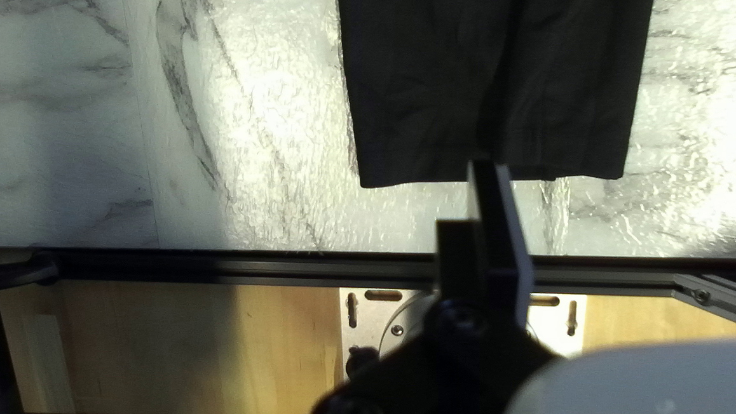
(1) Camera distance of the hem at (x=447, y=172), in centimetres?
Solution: 48.2cm
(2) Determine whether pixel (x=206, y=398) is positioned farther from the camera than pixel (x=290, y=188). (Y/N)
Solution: Y
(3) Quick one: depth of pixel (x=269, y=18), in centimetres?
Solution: 46.9cm
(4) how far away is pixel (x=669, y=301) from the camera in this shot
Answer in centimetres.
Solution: 50.1cm
